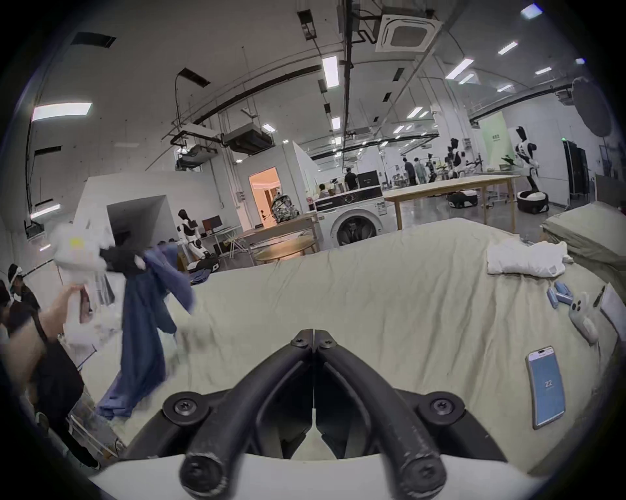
Measured in 3D, the distance from the spot at pixel (x=338, y=215) to the spot at pixel (x=298, y=329) is 1208 mm.
Measured in 3D, the distance from the spot at pixel (x=355, y=319) to the spot at pixel (x=205, y=272) is 1203 mm.
Measured in 3D, the distance from the spot at pixel (x=248, y=270) to the spot at pixel (x=393, y=314) is 927 mm.
The distance between the lens and the spot at pixel (x=355, y=319) is 450 mm.
